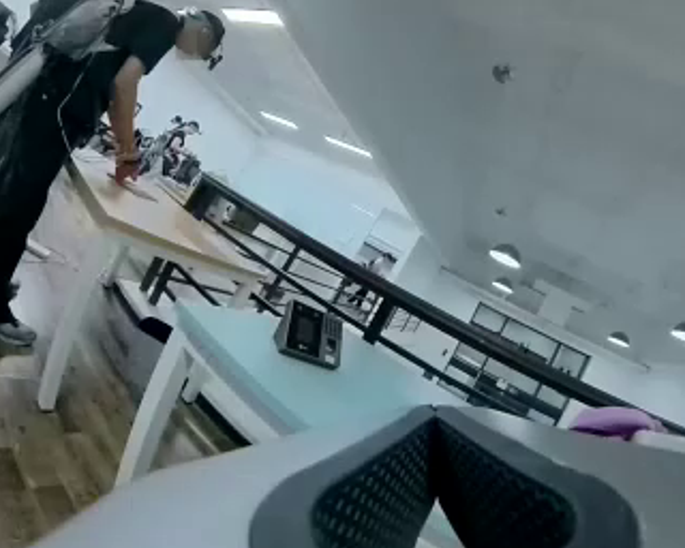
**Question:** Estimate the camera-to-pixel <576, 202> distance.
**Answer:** 355 cm

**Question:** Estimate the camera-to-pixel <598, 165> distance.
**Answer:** 280 cm

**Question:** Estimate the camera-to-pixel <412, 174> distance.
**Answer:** 404 cm

